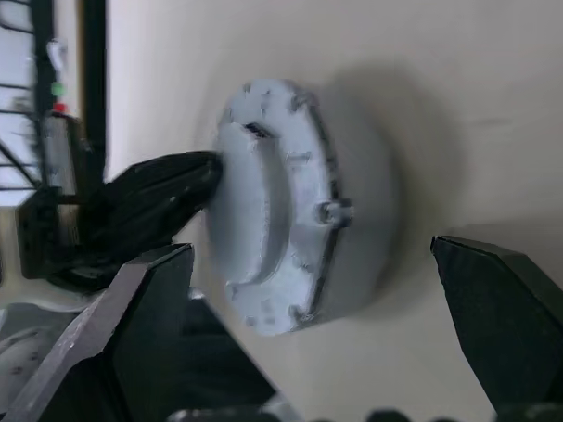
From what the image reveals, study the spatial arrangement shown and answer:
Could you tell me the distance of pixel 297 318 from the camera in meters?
0.112

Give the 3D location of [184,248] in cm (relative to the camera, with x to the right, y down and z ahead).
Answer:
(-2.5, 1.0, 9.4)

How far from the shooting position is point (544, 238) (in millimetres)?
89

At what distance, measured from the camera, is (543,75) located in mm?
87

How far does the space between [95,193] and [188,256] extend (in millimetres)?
109

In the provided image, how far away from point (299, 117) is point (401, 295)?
0.210ft

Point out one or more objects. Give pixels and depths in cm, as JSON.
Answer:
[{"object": "motor housing", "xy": [350, 213], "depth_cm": 10.2}]

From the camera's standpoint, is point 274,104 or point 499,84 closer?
point 499,84

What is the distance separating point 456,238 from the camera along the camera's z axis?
3.68 inches

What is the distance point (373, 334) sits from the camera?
4.96 inches

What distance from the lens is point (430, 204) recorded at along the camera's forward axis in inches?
4.24

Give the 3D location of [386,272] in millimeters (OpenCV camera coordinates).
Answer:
(35, 20, 122)

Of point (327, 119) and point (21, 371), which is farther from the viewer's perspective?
point (21, 371)

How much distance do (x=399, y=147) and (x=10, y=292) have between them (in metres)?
0.198

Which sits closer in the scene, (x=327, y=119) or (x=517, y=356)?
(x=517, y=356)

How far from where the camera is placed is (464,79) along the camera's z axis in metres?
0.100

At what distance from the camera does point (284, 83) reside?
114 mm

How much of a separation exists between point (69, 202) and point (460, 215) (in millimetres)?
173
